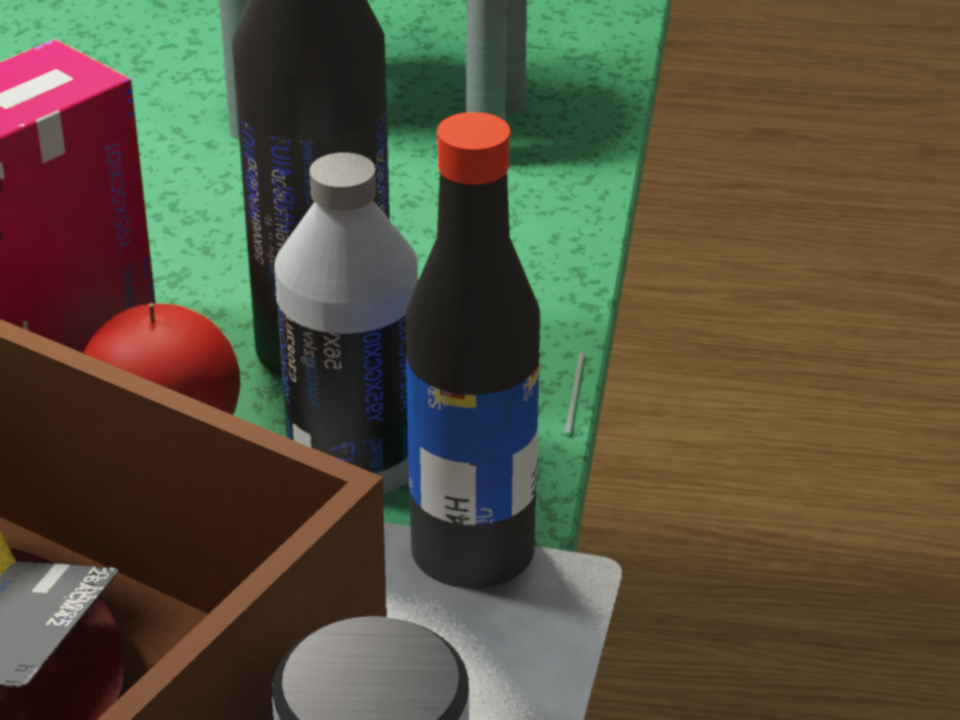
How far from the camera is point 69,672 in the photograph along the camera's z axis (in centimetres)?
91.0

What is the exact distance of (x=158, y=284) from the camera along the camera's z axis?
1.18 m

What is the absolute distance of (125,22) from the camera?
1440mm

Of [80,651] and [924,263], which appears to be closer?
[80,651]

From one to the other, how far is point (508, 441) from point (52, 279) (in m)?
0.28

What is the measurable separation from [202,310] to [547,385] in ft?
0.67

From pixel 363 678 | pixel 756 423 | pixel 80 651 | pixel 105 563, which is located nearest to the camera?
pixel 363 678

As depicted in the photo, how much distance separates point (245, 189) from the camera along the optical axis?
1059 mm

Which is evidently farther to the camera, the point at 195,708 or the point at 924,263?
the point at 924,263

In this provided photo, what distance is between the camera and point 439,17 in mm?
1447

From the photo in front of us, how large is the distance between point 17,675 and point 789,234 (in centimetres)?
208.8

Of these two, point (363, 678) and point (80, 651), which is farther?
point (80, 651)

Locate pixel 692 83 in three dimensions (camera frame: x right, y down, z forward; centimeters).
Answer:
(32.5, -42.2, 315.5)

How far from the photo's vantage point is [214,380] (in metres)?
1.02

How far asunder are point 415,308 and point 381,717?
21.2 centimetres

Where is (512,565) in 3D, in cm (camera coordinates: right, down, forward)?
(1.5, 9.7, 97.5)

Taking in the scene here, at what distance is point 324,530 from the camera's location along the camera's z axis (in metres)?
0.83

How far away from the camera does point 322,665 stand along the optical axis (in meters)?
0.78

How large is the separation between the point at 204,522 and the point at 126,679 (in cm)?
7.8

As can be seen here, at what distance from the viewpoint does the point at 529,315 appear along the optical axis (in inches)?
35.54

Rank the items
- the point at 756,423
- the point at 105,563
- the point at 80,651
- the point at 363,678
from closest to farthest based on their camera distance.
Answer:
the point at 363,678
the point at 80,651
the point at 105,563
the point at 756,423

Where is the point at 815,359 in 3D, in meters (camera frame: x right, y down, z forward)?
(0.420, -0.001, 2.585)

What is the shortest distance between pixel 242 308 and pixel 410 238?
0.385 feet
